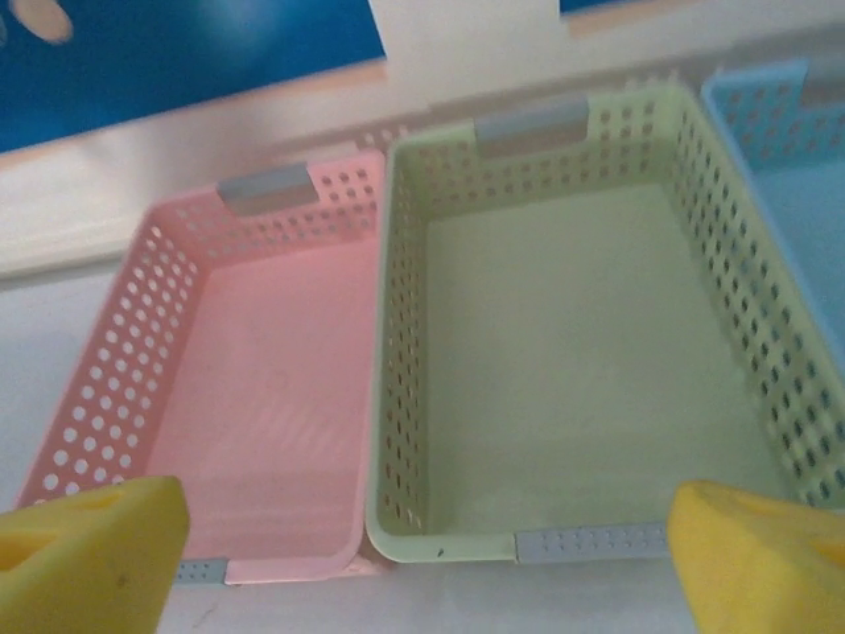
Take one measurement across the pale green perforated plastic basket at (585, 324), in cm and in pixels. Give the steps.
Real size ≈ 20.9 cm
Opposite edges: (379, 322), (811, 322)
Apparent size = 811 − 379 = 432 px
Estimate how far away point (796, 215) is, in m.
0.350
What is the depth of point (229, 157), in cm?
45.2
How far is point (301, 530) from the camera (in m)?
0.318
